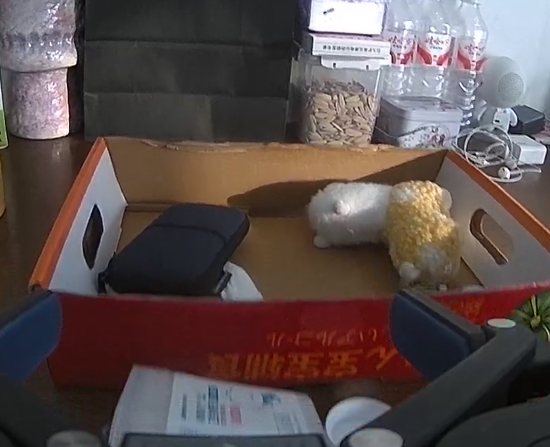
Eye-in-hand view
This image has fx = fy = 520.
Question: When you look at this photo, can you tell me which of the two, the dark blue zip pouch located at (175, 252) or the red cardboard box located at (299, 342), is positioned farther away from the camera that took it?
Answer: the dark blue zip pouch

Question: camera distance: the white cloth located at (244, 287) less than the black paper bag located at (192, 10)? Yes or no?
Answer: yes

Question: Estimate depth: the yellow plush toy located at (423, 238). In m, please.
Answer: 0.364 meters

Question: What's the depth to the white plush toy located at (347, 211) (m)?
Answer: 0.404 meters

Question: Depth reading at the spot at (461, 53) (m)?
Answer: 0.696 meters

